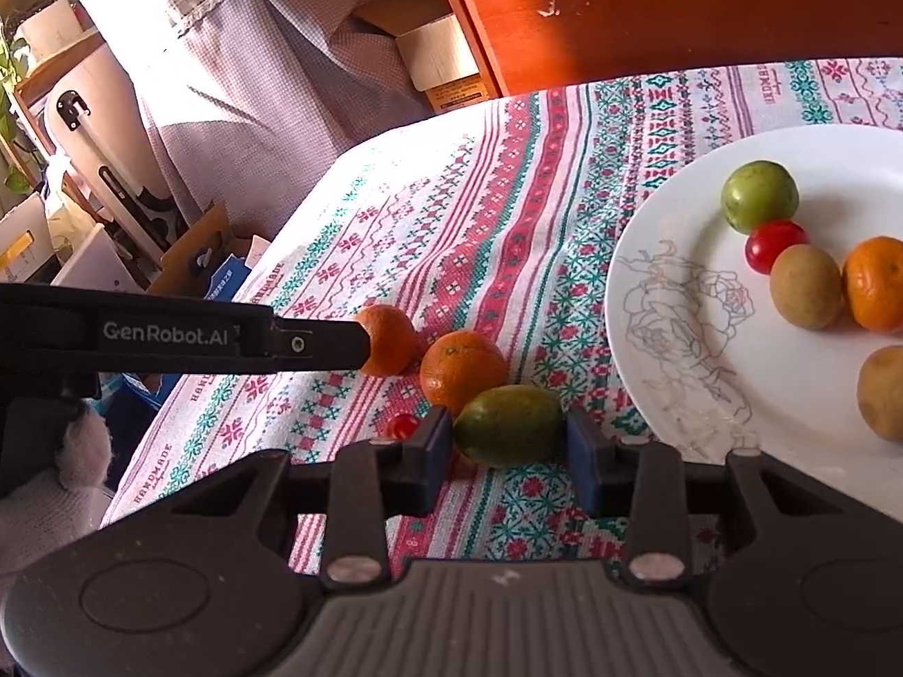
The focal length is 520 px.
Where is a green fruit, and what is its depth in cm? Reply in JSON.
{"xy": [509, 426], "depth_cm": 13.3}
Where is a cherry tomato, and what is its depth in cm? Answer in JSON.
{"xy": [770, 240], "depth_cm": 17.2}
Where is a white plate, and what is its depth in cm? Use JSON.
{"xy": [712, 368], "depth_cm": 15.8}
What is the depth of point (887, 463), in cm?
11.2
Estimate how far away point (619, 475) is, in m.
0.09
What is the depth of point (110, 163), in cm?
58.6
